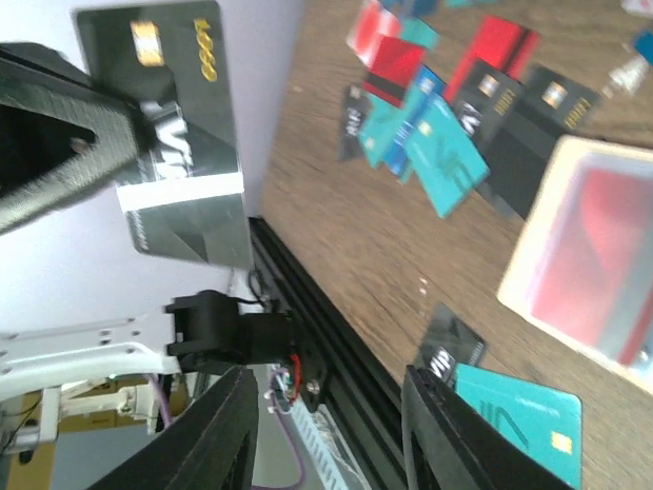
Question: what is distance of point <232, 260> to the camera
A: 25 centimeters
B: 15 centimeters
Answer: B

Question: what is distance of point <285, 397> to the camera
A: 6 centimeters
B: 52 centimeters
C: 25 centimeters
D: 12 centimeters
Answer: B

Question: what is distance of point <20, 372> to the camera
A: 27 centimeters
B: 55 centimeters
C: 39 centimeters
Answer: C

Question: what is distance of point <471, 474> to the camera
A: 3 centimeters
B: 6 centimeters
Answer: B

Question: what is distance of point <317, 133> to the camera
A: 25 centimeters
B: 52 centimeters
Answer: B

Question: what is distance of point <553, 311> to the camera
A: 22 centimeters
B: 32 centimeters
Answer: A

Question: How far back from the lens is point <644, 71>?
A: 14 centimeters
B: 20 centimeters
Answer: B

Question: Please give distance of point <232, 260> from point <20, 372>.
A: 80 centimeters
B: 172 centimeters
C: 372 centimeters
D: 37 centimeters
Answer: D

